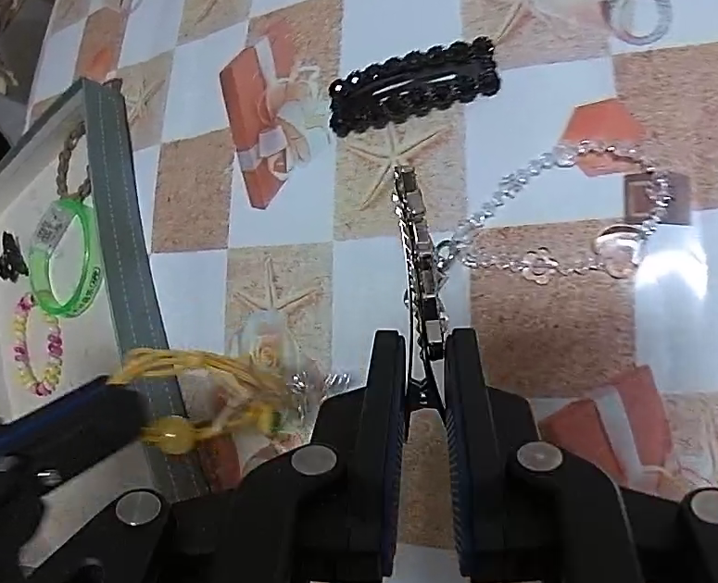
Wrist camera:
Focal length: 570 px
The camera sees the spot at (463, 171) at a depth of twenty-three centimetres.
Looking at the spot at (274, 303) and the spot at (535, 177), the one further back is the spot at (274, 303).
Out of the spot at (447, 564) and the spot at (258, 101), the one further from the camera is the spot at (258, 101).
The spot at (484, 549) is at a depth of seven centimetres.
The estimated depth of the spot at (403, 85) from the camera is twenty-four centimetres.
